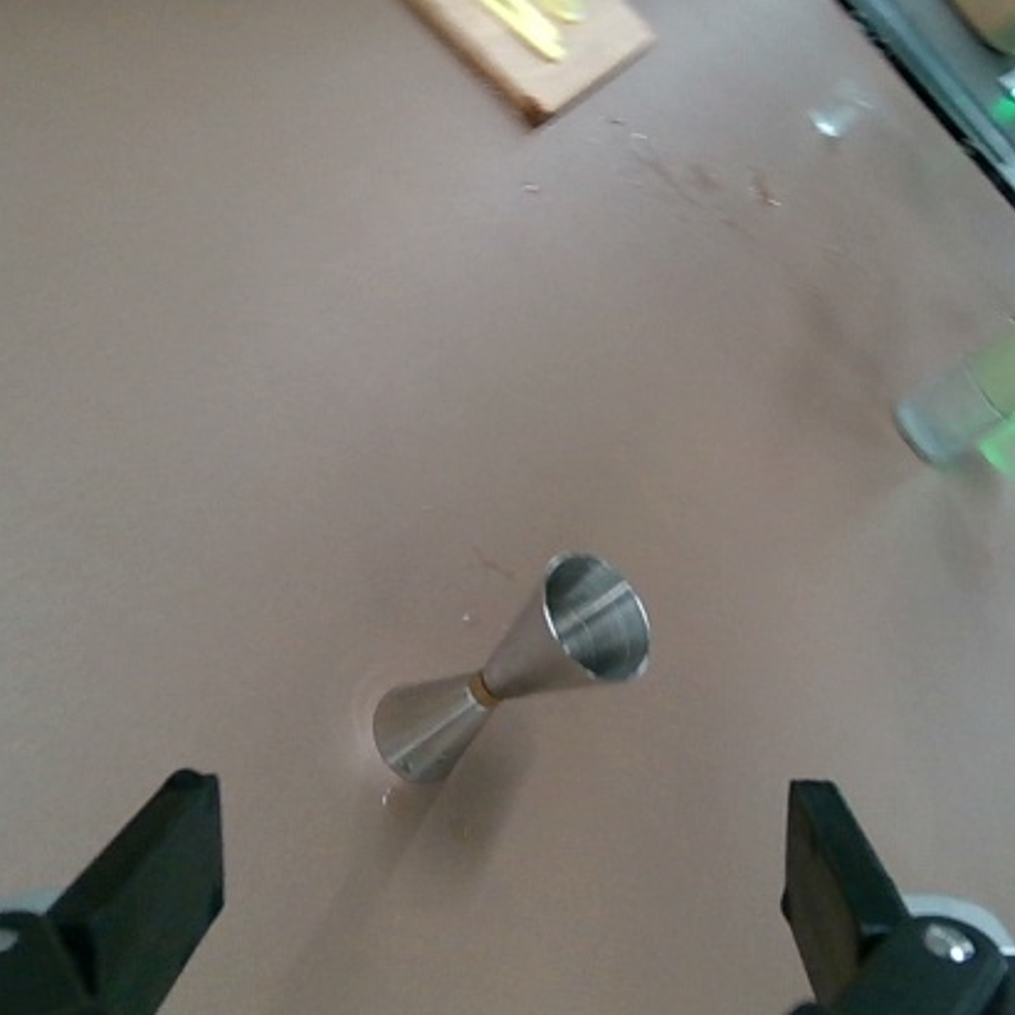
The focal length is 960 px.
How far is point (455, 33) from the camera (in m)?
0.717
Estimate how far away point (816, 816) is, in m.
0.134
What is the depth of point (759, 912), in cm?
46.1
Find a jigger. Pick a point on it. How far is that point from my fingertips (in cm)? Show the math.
Where the fingertips would meet: at (509, 794), depth ≈ 16.4 cm
Jigger: at (586, 655), depth ≈ 35.7 cm
Ahead = object depth - fingertip depth = 35.7 - 16.4 = 19.3 cm
Right of the fingertips ≈ 1.7 cm
Down from the fingertips ≈ 2.1 cm
Distance = √(ahead² + right² + down²) = √(19.3² + 1.7² + 2.1²) = 19.5 cm
